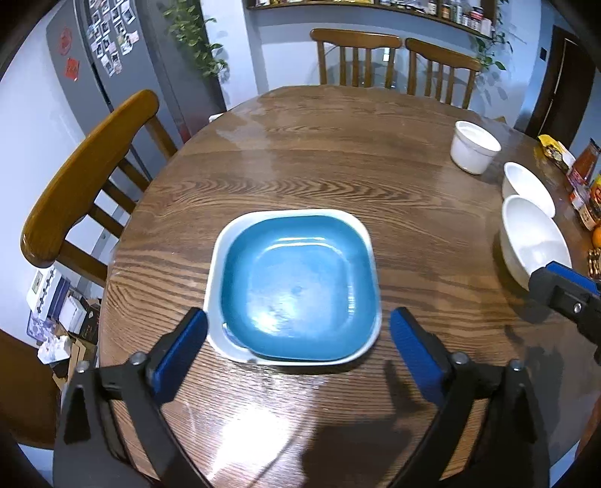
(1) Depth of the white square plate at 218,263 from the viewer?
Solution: 0.195 m.
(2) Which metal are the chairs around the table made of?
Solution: None, they look wooden.
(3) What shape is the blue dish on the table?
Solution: It is a square with rounded corners.
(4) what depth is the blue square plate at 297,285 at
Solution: 0.200 m.
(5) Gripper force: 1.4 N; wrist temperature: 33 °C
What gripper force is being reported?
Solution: 1.4 N
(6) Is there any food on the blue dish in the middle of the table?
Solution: No, the blue dish is empty.
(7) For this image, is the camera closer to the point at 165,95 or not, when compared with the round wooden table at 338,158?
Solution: No.
